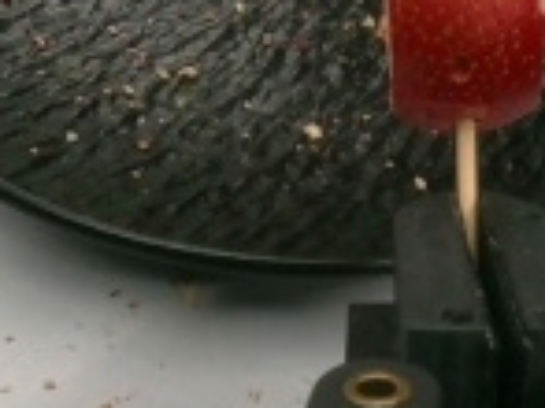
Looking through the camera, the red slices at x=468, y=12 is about 7.8 centimeters away.
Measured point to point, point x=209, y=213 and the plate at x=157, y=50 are 6.2 centimeters apart.
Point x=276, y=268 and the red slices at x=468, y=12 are 7.4 centimeters apart.
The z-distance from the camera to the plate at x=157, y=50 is 19.9 centimeters.
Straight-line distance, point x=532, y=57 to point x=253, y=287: 9.7 centimeters.
